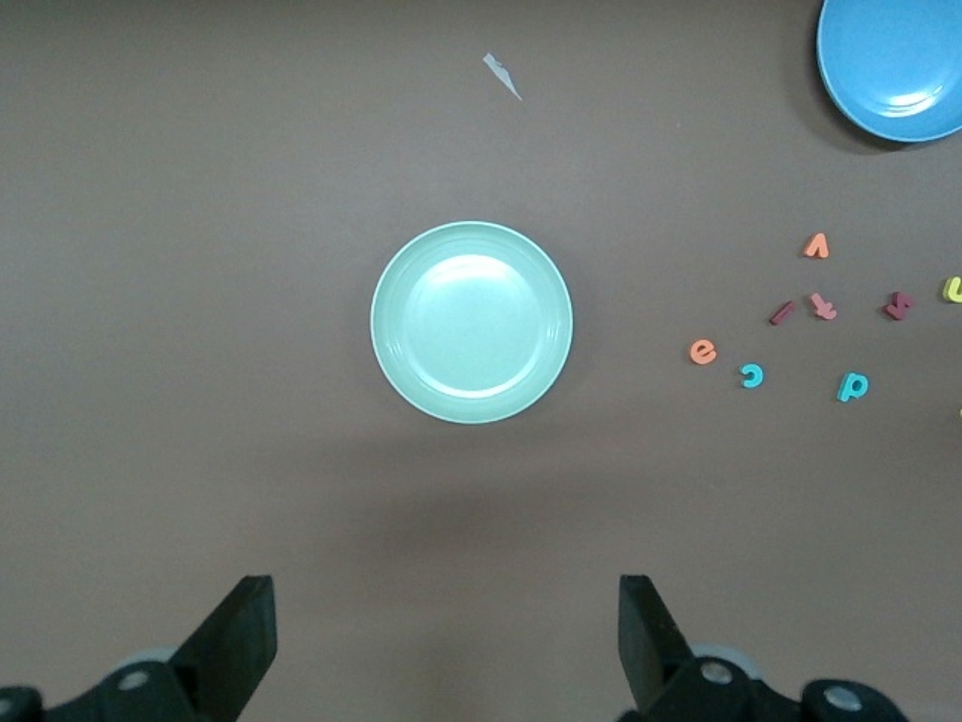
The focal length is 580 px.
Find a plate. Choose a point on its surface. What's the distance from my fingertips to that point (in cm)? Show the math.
Where the fingertips would meet: pixel (449, 588), depth: about 16.4 cm
Plate: pixel (472, 322), depth: about 58.9 cm
Forward = object depth - fingertip depth = 58.9 - 16.4 = 42.5 cm
Right of the fingertips: about -0.3 cm
Down from the fingertips: about -10.8 cm
Straight-line distance = sqrt(forward^2 + right^2 + down^2) = sqrt(42.5^2 + (-0.3)^2 + (-10.8)^2) = 43.9 cm
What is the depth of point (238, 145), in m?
0.57
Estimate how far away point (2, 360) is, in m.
0.58
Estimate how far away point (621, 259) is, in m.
0.59
